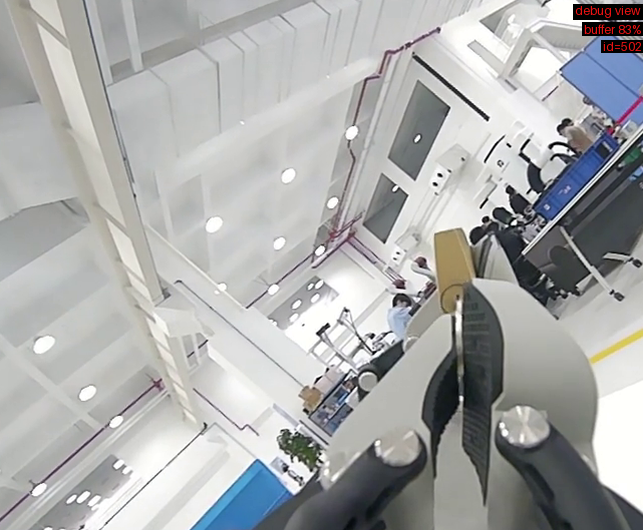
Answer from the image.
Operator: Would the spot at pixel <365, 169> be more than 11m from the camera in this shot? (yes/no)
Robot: No
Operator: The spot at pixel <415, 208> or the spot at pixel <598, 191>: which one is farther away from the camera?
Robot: the spot at pixel <415, 208>
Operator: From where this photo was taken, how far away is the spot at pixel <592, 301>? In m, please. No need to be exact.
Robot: It's about 3.1m away.
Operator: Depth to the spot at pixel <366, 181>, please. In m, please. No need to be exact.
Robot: Looks like 7.0m.
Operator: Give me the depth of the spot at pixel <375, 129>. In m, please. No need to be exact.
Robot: I'd estimate 6.9m.
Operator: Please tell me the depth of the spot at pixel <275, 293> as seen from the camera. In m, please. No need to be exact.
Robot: The depth is 6.9m.
